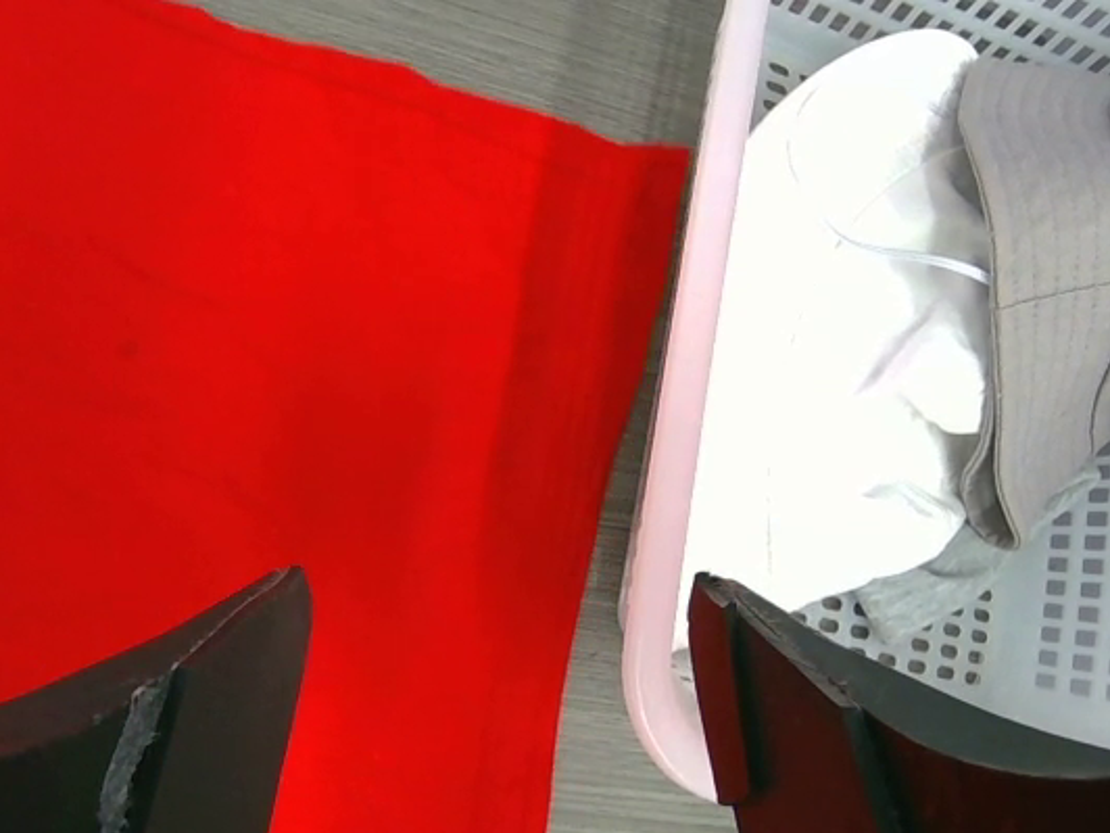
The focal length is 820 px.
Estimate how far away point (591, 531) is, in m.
0.33
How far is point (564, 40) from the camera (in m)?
0.34
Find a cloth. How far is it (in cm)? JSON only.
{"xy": [1071, 147], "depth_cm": 27.7}
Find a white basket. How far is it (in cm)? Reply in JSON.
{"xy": [1067, 648], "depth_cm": 35.0}
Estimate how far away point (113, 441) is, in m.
0.28
